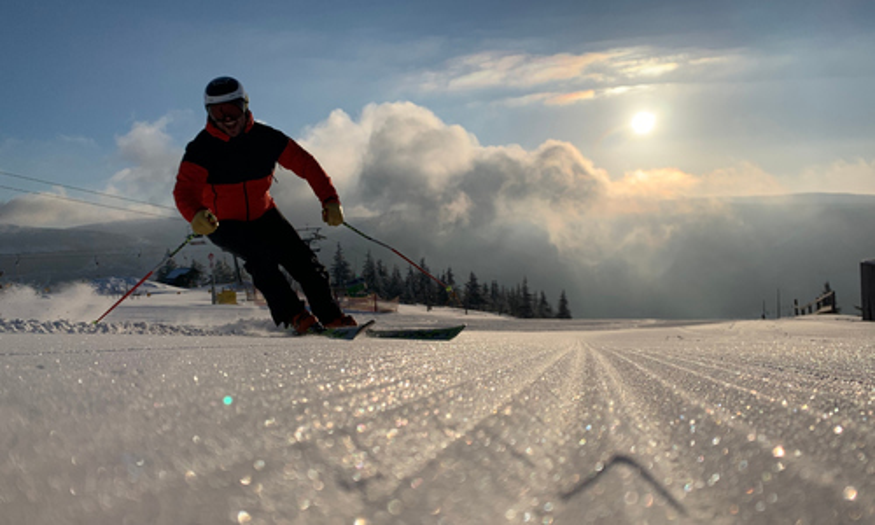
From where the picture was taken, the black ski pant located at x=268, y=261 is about 382.7 cm away.
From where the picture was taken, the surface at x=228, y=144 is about 374.3 cm away.
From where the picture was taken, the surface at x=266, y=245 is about 384.1 cm away.
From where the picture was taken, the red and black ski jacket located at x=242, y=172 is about 380.5 cm away.
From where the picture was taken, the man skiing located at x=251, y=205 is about 385.8 cm away.
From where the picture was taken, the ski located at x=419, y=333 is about 378.1 cm away.
